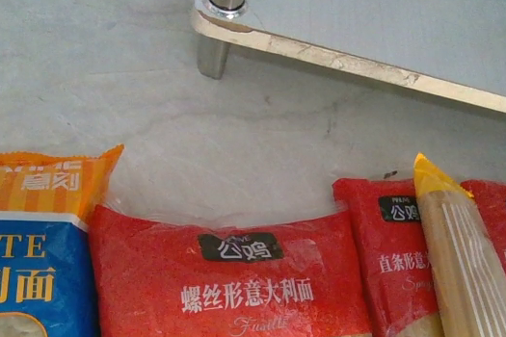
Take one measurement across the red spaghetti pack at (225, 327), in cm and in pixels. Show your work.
True span ≈ 15.2 cm
Endpoints: (102, 328), (370, 327)
Span in the image = √((370 − 102)² + (328 − 327)²) = 268 px
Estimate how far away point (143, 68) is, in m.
0.30
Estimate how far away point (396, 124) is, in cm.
34.3
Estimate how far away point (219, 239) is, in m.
0.22
